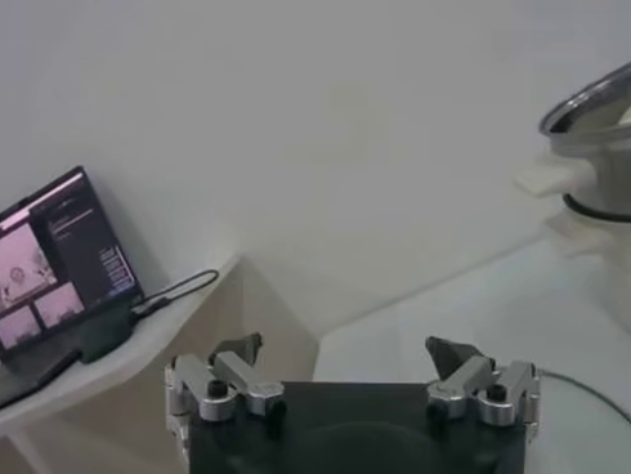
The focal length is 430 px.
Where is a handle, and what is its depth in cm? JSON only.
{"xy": [560, 175], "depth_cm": 34.3}
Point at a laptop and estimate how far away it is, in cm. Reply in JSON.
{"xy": [39, 265], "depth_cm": 77.2}
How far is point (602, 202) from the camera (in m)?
0.339
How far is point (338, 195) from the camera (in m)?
0.706
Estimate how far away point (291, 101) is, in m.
0.676
